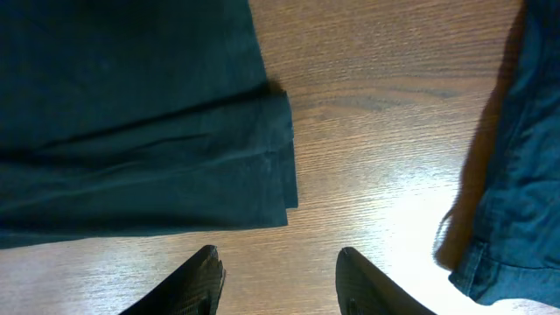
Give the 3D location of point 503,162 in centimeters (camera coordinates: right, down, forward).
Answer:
(16.2, 0.4, 20.2)

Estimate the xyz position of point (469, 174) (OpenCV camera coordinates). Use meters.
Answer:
(0.154, 0.014, 0.226)

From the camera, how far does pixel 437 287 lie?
25.3 cm

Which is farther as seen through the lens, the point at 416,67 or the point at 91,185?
the point at 91,185

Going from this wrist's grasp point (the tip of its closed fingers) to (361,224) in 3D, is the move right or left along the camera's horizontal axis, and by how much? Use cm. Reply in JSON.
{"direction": "right", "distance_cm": 7.2}

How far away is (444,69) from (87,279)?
36.7cm

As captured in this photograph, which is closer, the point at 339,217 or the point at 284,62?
the point at 284,62

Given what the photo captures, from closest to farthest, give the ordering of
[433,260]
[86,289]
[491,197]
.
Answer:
[491,197]
[433,260]
[86,289]

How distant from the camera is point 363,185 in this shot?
23.4cm

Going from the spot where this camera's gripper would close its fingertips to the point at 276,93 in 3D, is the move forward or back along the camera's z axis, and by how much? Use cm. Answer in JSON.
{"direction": "forward", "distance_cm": 12.5}

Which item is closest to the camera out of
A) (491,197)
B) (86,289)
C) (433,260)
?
(491,197)

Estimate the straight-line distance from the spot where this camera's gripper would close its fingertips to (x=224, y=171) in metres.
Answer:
0.151

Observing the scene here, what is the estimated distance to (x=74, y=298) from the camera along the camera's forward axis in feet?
0.929

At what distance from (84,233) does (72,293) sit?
74mm

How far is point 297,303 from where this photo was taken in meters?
0.267

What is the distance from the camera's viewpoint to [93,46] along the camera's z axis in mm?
220

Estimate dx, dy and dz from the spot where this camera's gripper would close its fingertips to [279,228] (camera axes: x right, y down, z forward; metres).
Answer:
(0.002, 0.028, 0.154)

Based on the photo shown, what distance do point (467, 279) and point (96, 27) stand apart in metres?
0.348

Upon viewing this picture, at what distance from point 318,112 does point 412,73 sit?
0.246 feet

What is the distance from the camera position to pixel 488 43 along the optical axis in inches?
7.94

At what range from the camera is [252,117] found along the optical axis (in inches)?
8.77

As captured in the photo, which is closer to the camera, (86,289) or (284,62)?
(284,62)

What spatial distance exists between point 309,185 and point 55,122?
0.722ft

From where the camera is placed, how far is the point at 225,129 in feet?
0.748

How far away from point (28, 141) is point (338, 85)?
26.6cm

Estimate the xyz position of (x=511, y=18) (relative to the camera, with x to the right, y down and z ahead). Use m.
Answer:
(0.164, -0.096, 0.197)

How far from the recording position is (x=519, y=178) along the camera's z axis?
0.197 m
